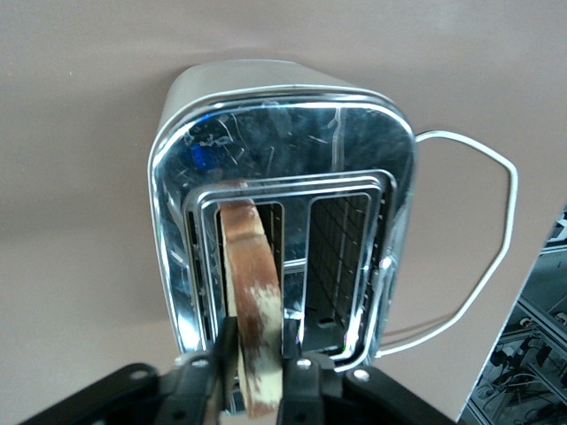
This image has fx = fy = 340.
How far does the camera sit from point (226,298)?
1: 300 millimetres 2: 214 millimetres

2: 214 millimetres

Check if point (474,136) is closer to camera than point (204,189).
1: No 2: Yes

1: No

Checking: how far is point (393,46) from my camera right now?
1: 345 millimetres 2: 227 millimetres 3: 800 millimetres 4: 526 millimetres

1: 345 millimetres

